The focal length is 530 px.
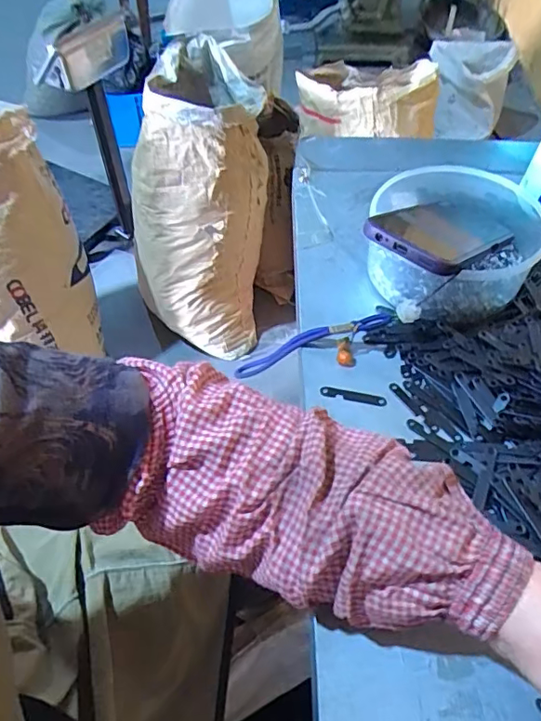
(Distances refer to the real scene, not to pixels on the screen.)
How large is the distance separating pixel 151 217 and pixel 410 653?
107.4 cm

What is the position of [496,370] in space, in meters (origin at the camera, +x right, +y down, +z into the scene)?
(0.178, 0.008, 0.421)

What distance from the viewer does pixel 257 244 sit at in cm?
134.3

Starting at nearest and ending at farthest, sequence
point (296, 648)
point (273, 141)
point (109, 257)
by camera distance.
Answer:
1. point (296, 648)
2. point (273, 141)
3. point (109, 257)

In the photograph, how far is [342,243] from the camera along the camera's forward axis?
54.8 cm

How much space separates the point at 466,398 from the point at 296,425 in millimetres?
170

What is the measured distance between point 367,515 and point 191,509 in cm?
10.3

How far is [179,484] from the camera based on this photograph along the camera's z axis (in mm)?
316

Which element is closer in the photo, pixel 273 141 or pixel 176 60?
pixel 176 60

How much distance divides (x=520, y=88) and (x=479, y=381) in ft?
8.410

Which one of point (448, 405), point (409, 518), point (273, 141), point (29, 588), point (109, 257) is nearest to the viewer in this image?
point (409, 518)

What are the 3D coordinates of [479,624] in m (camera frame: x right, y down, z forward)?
(0.104, 0.131, 0.265)

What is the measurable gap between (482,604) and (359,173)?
484mm

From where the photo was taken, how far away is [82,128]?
1783 millimetres

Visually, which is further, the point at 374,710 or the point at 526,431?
the point at 526,431

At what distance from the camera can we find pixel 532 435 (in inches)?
15.37

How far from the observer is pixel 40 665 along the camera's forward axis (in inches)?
16.65

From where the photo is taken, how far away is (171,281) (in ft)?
4.324

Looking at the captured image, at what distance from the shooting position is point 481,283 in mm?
464

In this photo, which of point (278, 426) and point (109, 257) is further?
point (109, 257)

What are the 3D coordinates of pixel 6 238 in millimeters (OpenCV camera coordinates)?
(-509, -236, 1033)

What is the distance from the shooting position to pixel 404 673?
1.022ft

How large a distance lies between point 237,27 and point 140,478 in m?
1.294
